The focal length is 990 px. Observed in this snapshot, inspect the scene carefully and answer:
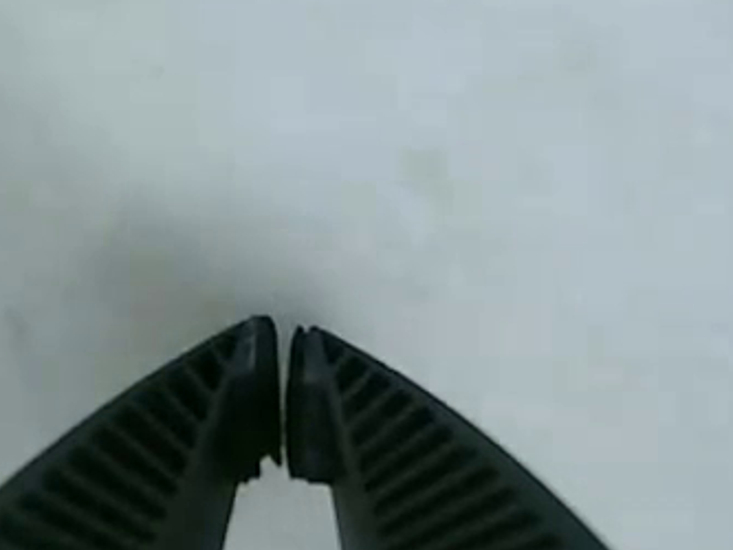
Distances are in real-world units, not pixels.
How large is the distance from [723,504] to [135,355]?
0.084m

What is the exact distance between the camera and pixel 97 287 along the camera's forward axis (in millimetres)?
126

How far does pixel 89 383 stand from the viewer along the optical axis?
0.439 ft

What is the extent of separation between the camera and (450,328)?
12.9 centimetres

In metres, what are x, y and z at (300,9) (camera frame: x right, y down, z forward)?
(-0.007, -0.029, 0.108)

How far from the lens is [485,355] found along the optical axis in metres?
0.131

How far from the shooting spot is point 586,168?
0.386 ft

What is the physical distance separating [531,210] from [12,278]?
66 mm

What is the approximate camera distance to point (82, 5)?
0.107 meters

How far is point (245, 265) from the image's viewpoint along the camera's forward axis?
0.407 feet

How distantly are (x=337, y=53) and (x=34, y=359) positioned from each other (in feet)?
0.193

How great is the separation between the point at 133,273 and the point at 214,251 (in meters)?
0.011

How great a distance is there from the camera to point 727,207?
4.71 inches

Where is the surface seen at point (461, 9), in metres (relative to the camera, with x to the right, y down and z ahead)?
(0.011, -0.030, 0.110)

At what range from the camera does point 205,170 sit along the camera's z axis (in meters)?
0.118

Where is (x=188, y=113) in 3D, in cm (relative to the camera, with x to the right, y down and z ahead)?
(-2.1, -1.9, 11.4)
